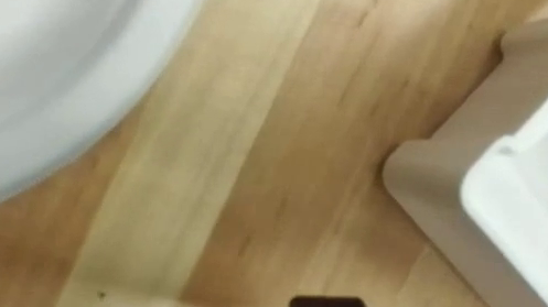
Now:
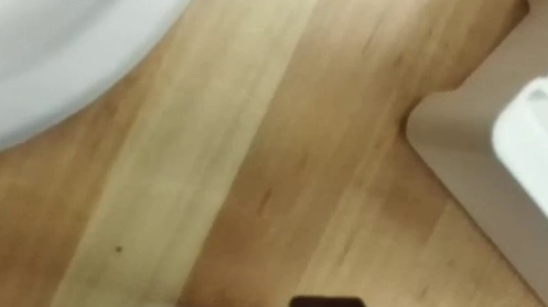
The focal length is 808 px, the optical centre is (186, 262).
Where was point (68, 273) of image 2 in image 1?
out of view
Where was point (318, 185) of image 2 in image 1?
[297, 229]
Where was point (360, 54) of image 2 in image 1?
[337, 103]
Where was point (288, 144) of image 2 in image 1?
[267, 191]
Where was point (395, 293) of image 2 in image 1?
out of view
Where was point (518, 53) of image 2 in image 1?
[489, 105]
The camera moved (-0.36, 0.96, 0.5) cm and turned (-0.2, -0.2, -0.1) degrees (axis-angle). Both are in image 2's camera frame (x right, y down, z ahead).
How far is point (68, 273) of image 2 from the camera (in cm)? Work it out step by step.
In image 1: out of view, so can't triangulate
Estimated depth ≈ 17.9 cm
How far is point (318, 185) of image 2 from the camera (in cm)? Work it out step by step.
In image 1: (297, 229)
Lens distortion: small
Without the rotation = (297, 229) rotated by (0.2, 0.2, 0.1) degrees = (300, 226)
Parallax in y = 226 - 185 = 41 px
Pixels from centre = 226 - 262 = -36 px
Depth = (focal length · move down - pixels from centre · move ahead) / parallax = (808 · 0.96 - (-36) · 0.5) / 41 = (775.68 - (-18)) / 41 = 793.68 / 41 = 19.4 cm
